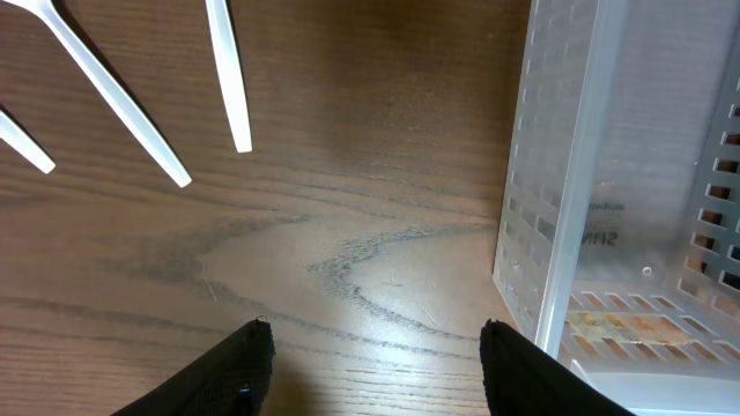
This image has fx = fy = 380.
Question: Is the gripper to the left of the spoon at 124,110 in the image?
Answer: no

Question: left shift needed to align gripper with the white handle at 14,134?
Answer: yes

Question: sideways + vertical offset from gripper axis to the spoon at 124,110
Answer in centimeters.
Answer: Move the gripper 12.8 centimeters left and 3.3 centimeters up.

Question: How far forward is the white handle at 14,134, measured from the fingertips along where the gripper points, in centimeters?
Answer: The white handle at 14,134: 12.1 centimeters.

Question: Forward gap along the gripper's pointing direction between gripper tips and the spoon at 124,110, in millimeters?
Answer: Roughly 124 millimeters ahead of the tips.

